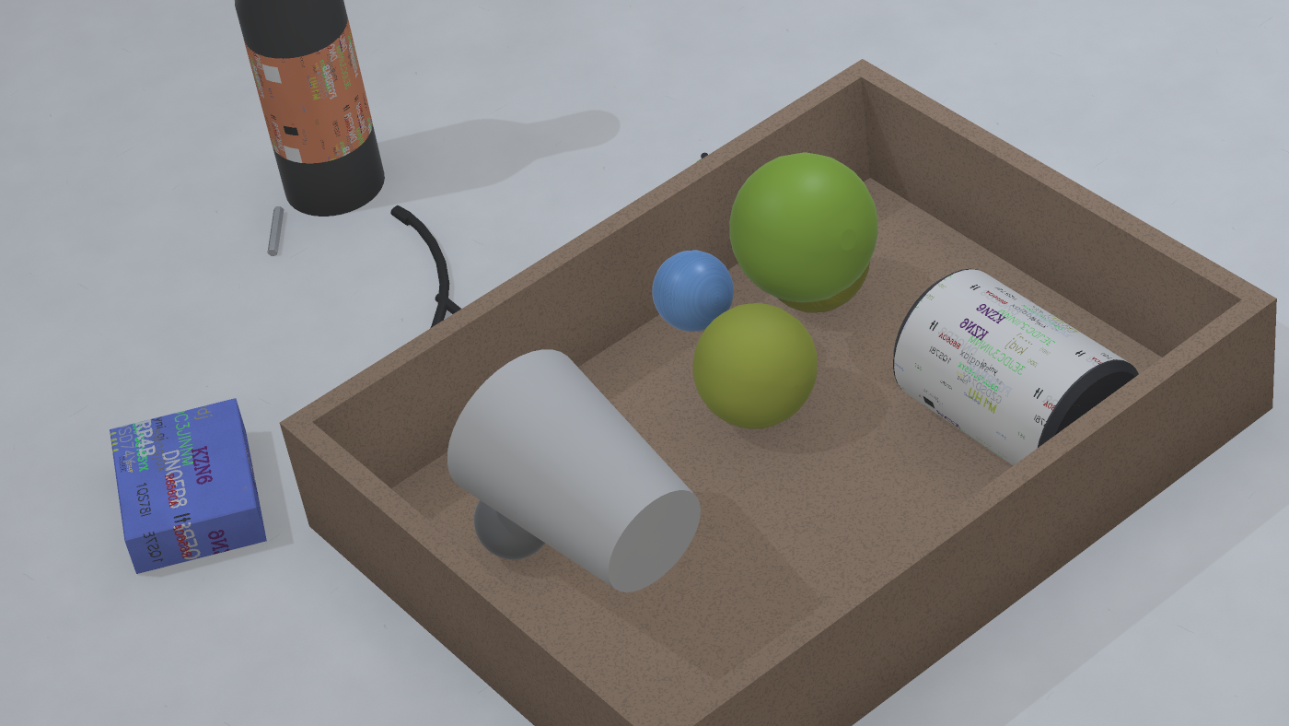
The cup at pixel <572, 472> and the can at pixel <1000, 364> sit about 0.2m from each other.
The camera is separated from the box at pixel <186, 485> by 1.5m.
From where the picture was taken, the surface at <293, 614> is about 1.4m away.
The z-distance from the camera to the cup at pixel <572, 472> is 1.3m.
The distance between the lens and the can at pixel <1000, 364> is 1.4m.
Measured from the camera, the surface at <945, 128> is 1.5m away.
